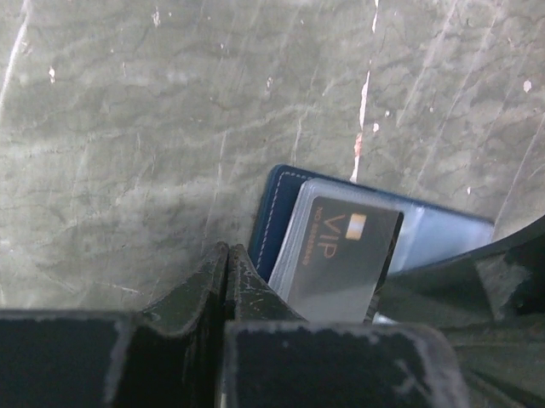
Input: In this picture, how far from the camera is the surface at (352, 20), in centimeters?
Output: The distance from the camera to the surface at (352, 20) is 15.6 cm.
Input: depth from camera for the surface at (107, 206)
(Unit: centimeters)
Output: Measured from the camera, the surface at (107, 206) is 12.6 cm away.
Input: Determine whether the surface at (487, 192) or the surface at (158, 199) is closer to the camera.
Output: Between the surface at (487, 192) and the surface at (158, 199), the one closer to the camera is the surface at (158, 199).
